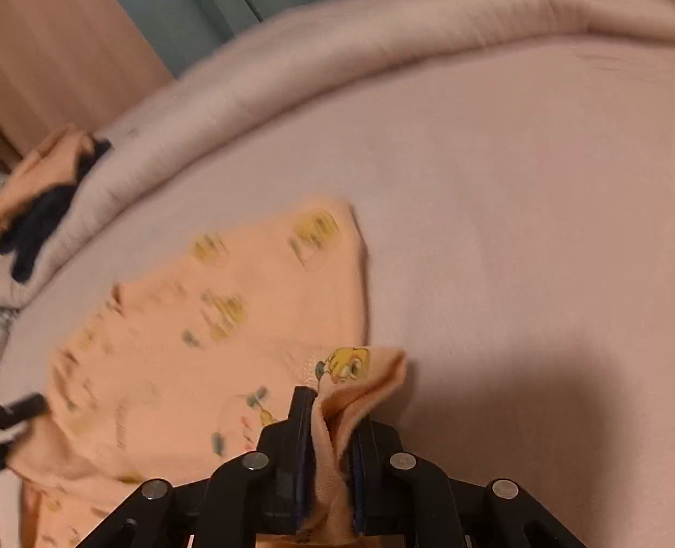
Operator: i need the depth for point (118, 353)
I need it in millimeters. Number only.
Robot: 194
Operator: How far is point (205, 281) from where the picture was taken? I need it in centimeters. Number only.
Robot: 19.2
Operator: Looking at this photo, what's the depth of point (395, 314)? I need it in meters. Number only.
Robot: 0.134
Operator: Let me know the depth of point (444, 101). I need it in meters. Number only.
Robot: 0.231
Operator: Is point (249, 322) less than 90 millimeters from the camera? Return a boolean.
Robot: false
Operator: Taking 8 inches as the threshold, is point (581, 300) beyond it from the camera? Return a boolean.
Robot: false
